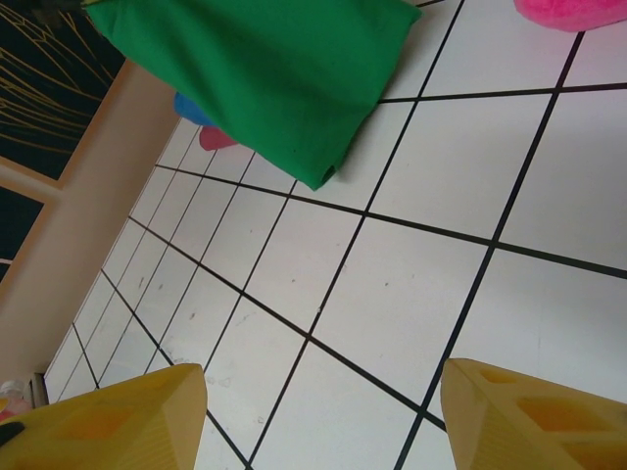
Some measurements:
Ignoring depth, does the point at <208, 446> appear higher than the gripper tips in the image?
no
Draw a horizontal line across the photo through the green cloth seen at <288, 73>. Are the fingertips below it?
yes
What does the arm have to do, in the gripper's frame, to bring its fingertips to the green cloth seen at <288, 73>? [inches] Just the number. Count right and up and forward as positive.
[-0.9, +2.1, +10.3]
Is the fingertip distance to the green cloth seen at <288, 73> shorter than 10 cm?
no
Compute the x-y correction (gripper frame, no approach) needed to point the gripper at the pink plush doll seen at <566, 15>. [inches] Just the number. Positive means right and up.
[+5.3, +3.5]
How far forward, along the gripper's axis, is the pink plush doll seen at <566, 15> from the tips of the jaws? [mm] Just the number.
174
